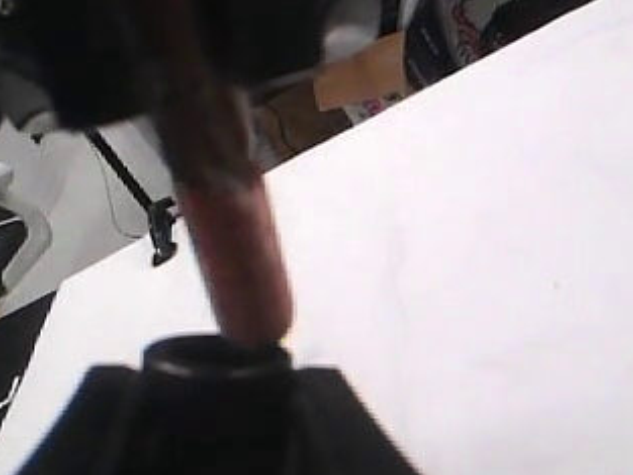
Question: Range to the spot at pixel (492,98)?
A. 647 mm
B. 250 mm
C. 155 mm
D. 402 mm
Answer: A.

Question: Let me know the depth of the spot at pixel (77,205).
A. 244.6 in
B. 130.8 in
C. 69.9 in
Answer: B.

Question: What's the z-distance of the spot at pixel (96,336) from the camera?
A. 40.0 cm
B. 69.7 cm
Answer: B.

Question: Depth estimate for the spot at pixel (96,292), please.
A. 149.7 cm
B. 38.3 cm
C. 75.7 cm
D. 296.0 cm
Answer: C.

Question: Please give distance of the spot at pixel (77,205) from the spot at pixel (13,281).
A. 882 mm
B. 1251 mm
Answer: B.

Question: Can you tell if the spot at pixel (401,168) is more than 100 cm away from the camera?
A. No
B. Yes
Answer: A.

